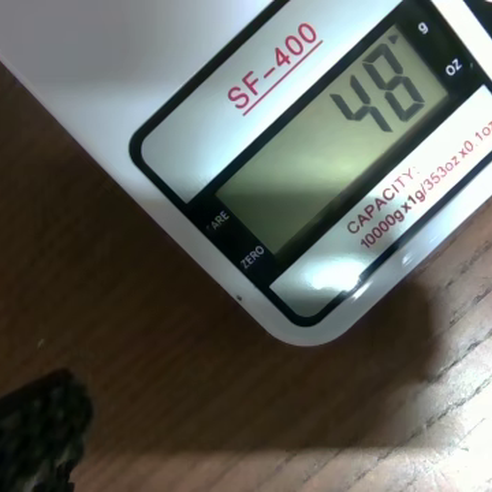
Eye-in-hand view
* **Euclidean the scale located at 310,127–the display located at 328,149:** 0.2 inches
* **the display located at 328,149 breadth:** 0.8 inches
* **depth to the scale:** 3.7 inches
